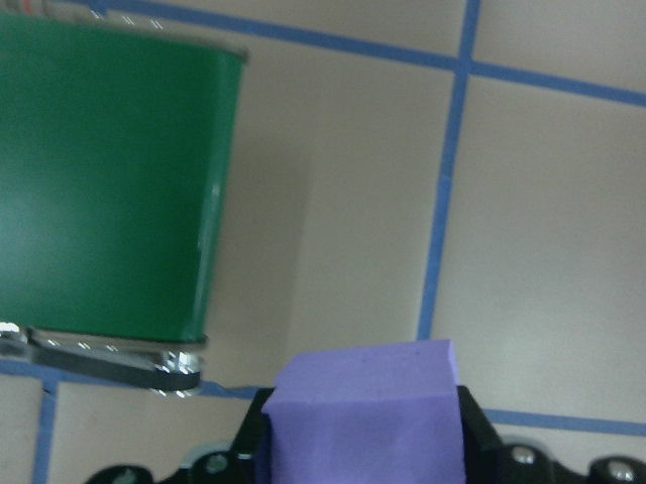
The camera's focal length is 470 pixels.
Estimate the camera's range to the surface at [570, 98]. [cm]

approx. 32.9 cm

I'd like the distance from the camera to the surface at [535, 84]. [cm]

approx. 32.7 cm

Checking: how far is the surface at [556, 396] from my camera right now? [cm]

approx. 33.2 cm

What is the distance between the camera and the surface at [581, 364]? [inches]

approx. 13.4 in

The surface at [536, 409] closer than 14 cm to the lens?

no

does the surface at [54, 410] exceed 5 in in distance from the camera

yes

